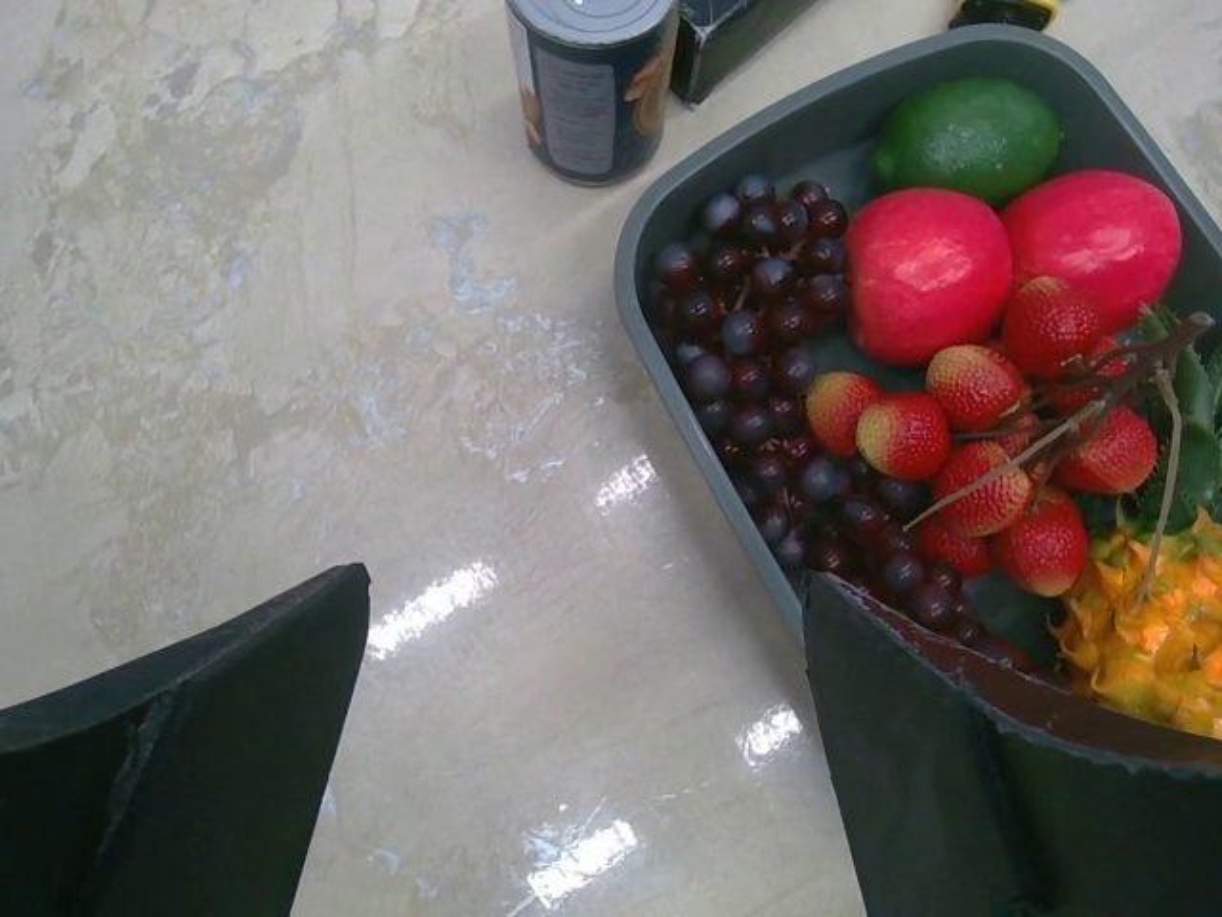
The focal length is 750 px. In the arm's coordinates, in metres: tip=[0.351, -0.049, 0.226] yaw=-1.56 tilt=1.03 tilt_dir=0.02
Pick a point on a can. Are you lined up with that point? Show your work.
Can: at (592, 58)
Going straight down, the gripper lands at: (602, 598)
Error right in the picture ≈ -0.004 m
Error up in the picture ≈ 0.208 m
Picture right, in the arm's axes = (cos(yaw), sin(yaw)) = (cos(-1.56), sin(-1.56)) = (0.011, -1.000)
Picture up, in the arm's axes = (-sin(yaw), cos(yaw)) = (1.000, 0.011)
Move = error right × picture right + error up × picture up = -0.004 × (0.011, -1.000) + 0.208 × (1.000, 0.011) = (0.208, 0.006) m
New position = tip + move = (0.351, -0.049) + (0.208, 0.006) = (0.559, -0.043) m
Length of the move = √(0.208² + 0.006²) = 0.208 m
Lined up (within 0.02 m)? 0.208 ≥ 0.02, so no
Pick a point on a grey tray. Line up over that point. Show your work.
Grey tray: at (812, 134)
Going straight down, the gripper lands at: (602, 598)
Error right in the picture ≈ 0.099 m
Error up in the picture ≈ 0.219 m
Picture right, in the arm's axes = (cos(yaw), sin(yaw)) = (cos(-1.56), sin(-1.56)) = (0.011, -1.000)
Picture up, in the arm's axes = (-sin(yaw), cos(yaw)) = (1.000, 0.011)
Move = error right × picture right + error up × picture up = 0.099 × (0.011, -1.000) + 0.219 × (1.000, 0.011) = (0.220, -0.097) m
New position = tip + move = (0.351, -0.049) + (0.220, -0.097) = (0.571, -0.146) m
Length of the move = √(0.220² + (-0.097)²) = 0.240 m
Lined up to begin with (within 0.02 m)? 0.240 ≥ 0.02, so no
